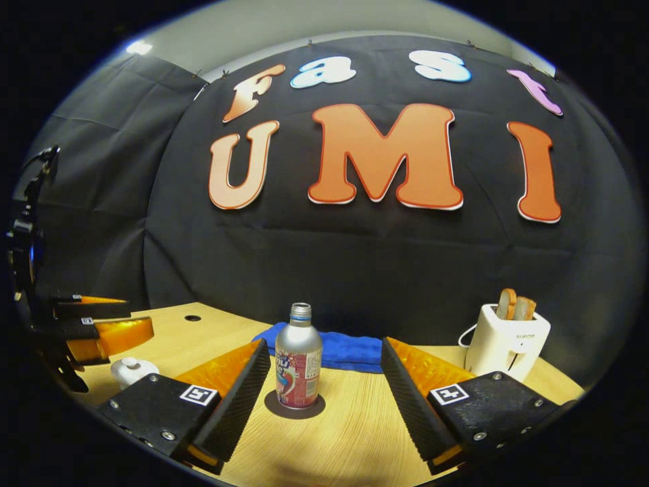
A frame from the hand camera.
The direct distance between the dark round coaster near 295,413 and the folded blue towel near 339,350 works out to 22.4 cm.
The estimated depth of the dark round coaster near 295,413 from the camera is 21.2 cm.
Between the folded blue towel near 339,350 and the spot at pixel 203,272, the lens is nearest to the folded blue towel near 339,350.
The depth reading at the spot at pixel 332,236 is 50.9 cm.
